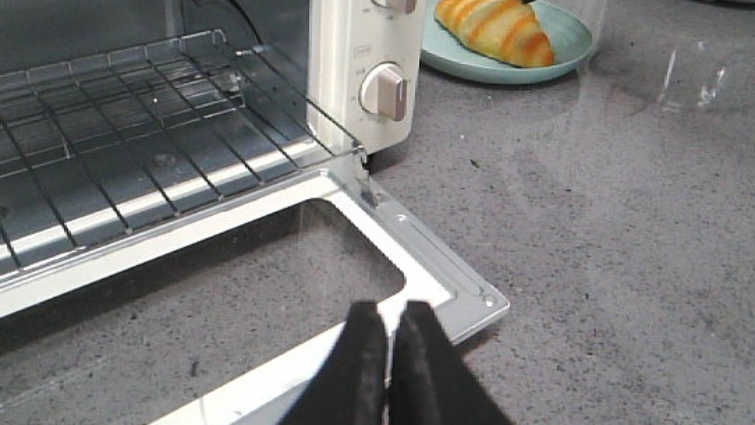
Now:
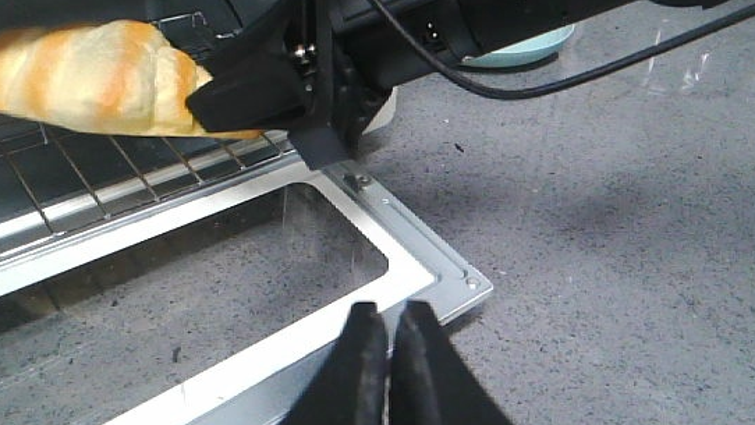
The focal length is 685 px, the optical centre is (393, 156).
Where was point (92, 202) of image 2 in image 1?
[114, 216]
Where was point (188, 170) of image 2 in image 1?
[208, 185]
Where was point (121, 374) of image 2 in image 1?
[140, 387]
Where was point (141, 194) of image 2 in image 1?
[161, 209]
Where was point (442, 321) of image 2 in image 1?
[457, 336]
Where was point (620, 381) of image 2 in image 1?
[638, 400]
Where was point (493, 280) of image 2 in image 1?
[510, 297]
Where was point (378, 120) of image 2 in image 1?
[393, 134]
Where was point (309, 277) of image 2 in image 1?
[326, 293]
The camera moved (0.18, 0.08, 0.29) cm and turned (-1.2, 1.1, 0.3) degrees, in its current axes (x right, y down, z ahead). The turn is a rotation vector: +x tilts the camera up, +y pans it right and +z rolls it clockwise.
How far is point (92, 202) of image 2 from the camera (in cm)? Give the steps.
Match in image 1: (114, 216)
Lens distortion: small
Without the rotation = (114, 216) rotated by (1.2, -1.1, -0.3) degrees = (99, 203)
Shift in x = 99 − 92 = 7 px, too small to triangulate
Depth ≈ 37.3 cm
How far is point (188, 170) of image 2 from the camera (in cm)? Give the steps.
Match in image 1: (208, 185)
Lens distortion: small
Without the rotation = (208, 185) rotated by (1.2, -1.1, -0.3) degrees = (194, 172)
Shift in x = 194 − 188 = 6 px, too small to triangulate
Depth ≈ 40.1 cm
